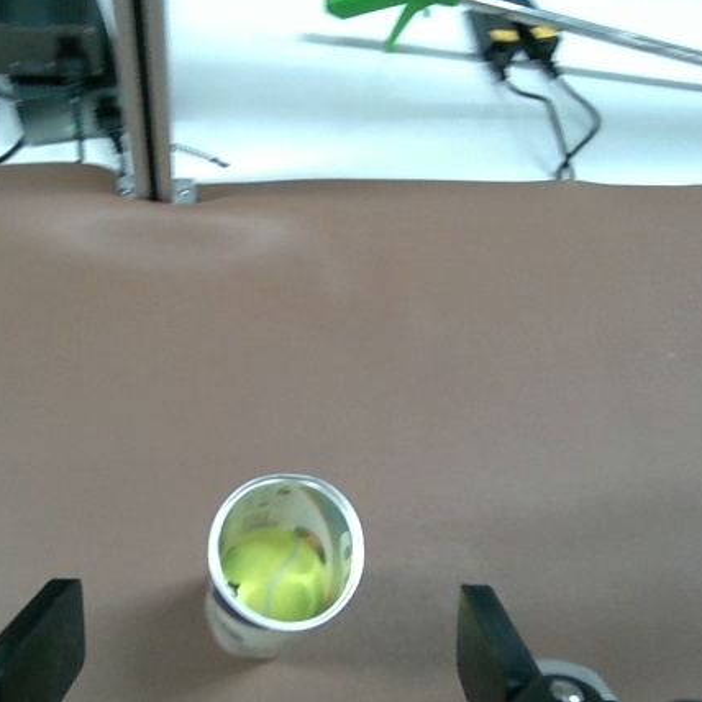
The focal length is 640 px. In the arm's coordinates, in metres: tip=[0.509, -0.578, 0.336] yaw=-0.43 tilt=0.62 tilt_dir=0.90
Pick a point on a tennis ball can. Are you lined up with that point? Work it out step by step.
Tennis ball can: at (286, 542)
Where the gripper would land, going straight down: (225, 696)
Error right in the picture ≈ 0.028 m
Error up in the picture ≈ 0.076 m
Picture right, in the arm's axes = (cos(yaw), sin(yaw)) = (cos(-0.43), sin(-0.43)) = (0.909, -0.417)
Picture up, in the arm's axes = (-sin(yaw), cos(yaw)) = (0.417, 0.909)
Move = error right * picture right + error up * picture up = 0.028 * (0.909, -0.417) + 0.076 * (0.417, 0.909) = (0.057, 0.057) m
Target = tip + move = (0.509, -0.578) + (0.057, 0.057) = (0.566, -0.521) m
Length of the move = sqrt(0.057^2 + 0.057^2) = 0.081 m
Lined up (within 0.02 m)? 0.081 >= 0.02, so no
